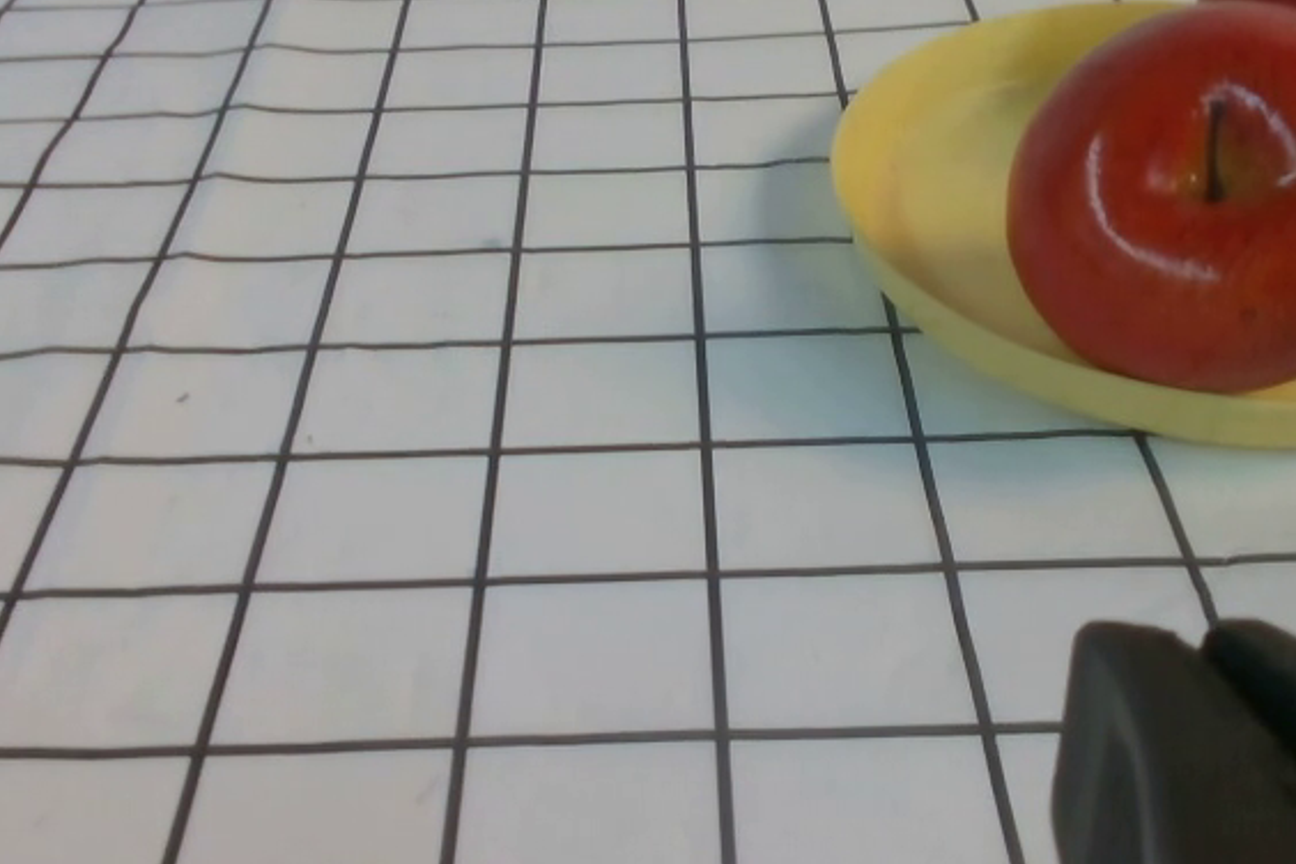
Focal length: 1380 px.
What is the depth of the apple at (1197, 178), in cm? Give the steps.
Real size ≈ 7.5 cm
Opposite edges: (1197, 5), (1197, 389)
Size in the image = 389 - 5 = 384 px
Distance = focal length * real size / size in the image = 1380 * 7.5 / 384 = 27.0 cm
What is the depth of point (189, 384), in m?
0.331
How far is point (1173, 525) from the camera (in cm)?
28.1
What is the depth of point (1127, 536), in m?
0.279
